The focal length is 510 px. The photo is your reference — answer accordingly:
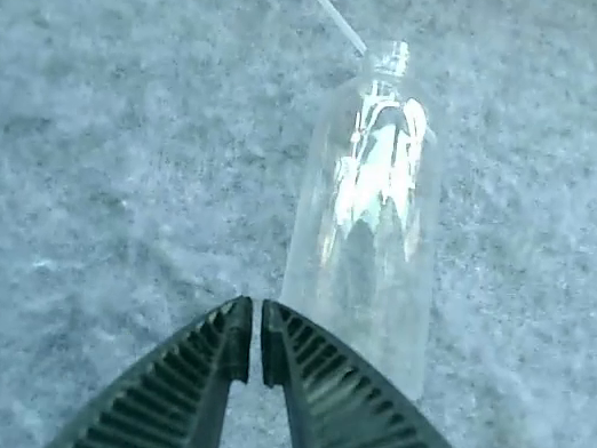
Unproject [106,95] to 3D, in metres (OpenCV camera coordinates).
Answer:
(-0.065, -0.043, 0.173)

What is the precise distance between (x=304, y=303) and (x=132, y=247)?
0.056 meters

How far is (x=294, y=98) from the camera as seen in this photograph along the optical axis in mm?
189

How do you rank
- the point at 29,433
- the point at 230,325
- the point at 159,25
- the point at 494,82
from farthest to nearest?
the point at 494,82, the point at 159,25, the point at 29,433, the point at 230,325

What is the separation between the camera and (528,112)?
0.695ft

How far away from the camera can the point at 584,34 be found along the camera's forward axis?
0.772 ft

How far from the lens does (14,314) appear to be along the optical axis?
145mm

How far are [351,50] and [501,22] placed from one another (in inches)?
2.93

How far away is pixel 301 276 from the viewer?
0.545 feet

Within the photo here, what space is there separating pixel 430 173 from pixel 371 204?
0.030 meters

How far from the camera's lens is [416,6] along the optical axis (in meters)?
0.218

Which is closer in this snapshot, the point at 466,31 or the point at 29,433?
the point at 29,433

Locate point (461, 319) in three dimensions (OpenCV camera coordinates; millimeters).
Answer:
(55, 32, 175)

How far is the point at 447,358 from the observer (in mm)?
170

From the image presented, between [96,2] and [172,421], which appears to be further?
[96,2]

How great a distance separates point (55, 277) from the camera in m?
0.150

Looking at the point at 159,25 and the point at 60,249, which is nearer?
the point at 60,249

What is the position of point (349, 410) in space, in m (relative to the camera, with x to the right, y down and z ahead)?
(0.009, 0.032, 0.089)

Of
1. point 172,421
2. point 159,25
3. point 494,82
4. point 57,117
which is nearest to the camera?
point 172,421

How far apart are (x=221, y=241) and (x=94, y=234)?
0.126 ft

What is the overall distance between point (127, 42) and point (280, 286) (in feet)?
0.334

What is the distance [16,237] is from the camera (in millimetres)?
152

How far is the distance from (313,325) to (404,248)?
7.3 centimetres
